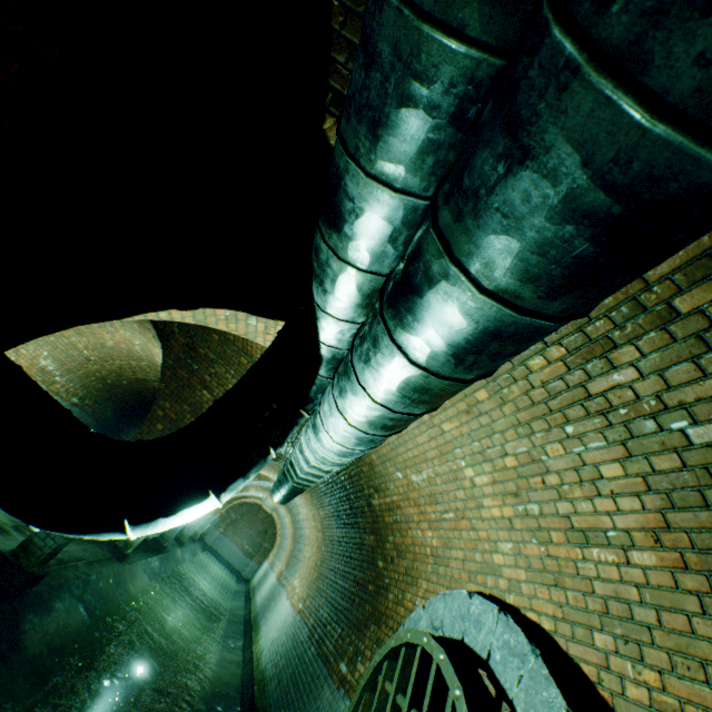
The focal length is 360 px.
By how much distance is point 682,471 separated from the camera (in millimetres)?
1759

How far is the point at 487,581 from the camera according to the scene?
321 centimetres

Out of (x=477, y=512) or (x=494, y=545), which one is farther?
(x=477, y=512)

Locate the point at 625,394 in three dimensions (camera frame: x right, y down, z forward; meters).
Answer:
(1.45, 0.21, 1.91)

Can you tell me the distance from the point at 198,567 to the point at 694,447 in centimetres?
2297

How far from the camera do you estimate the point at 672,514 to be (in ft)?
5.98

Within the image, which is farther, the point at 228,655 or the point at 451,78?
the point at 228,655

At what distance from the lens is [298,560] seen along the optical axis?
45.1 ft

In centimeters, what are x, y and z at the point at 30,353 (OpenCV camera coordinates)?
(-826, -7, 904)

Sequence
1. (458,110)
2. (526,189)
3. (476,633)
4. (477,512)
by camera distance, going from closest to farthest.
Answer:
(526,189), (458,110), (476,633), (477,512)

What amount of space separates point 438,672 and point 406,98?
3.63m

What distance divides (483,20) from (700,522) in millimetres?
2276

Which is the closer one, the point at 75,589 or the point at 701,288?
the point at 701,288

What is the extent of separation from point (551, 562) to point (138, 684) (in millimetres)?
8135

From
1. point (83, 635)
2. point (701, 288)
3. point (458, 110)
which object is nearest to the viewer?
point (458, 110)

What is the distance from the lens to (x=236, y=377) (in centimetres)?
616

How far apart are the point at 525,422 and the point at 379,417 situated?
4.03 feet

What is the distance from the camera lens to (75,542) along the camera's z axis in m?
9.14

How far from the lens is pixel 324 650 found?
6.36 metres

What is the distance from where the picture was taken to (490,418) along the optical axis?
9.44ft

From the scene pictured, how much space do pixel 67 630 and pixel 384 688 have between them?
594cm

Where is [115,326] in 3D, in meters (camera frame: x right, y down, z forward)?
(-6.40, -0.78, 9.45)

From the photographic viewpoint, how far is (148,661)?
24.7 feet
